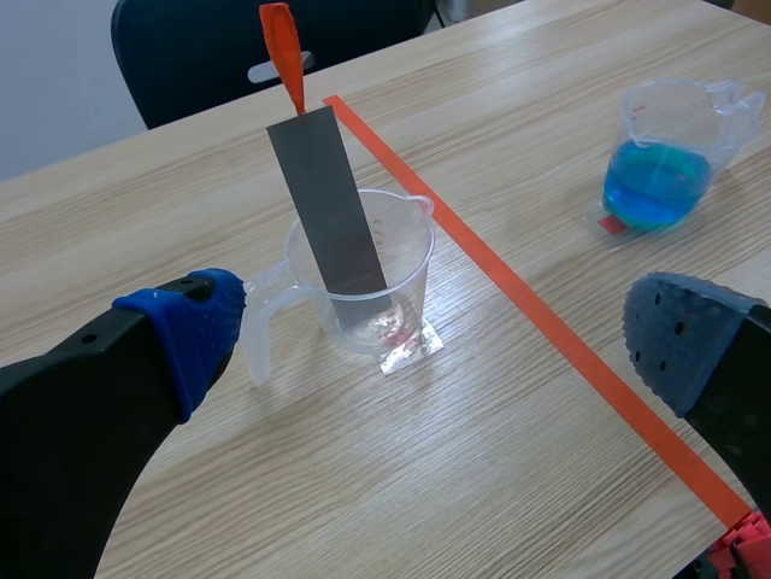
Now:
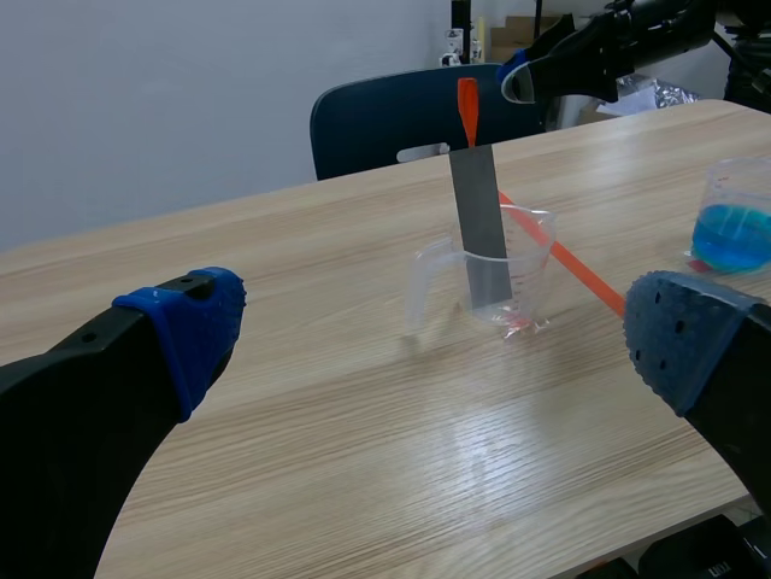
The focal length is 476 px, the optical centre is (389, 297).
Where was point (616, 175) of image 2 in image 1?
[512, 94]
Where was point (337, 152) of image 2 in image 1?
[162, 80]
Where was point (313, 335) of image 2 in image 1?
hidden
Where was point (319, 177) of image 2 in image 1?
[145, 120]
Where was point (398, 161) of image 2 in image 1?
[247, 85]
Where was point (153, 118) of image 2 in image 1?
out of view
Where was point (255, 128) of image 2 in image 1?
[55, 43]
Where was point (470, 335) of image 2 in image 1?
[341, 373]
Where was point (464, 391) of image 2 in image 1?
[336, 467]
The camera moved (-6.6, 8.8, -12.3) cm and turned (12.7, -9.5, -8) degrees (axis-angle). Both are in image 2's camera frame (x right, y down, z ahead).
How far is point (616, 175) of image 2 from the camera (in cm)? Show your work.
In image 1: (512, 94)
Lens distortion: small
Corrected for the turn = (512, 94) rotated by (-12.7, 9.5, 8) degrees = (610, 225)
Parallax in y = 225 − 175 = 50 px
Pixels from centre = 225 − 297 = -72 px
Depth = (focal length × move down − pixels from centre × move ahead) / parallax = (476 × 8.8 − (-72) × (-12.3)) / 50 = (4188.8 − 885.6) / 50 = 3303.2 / 50 = 66.1 cm
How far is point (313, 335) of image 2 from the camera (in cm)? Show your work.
In image 1: hidden, so can't triangulate
Depth ≈ 45.5 cm
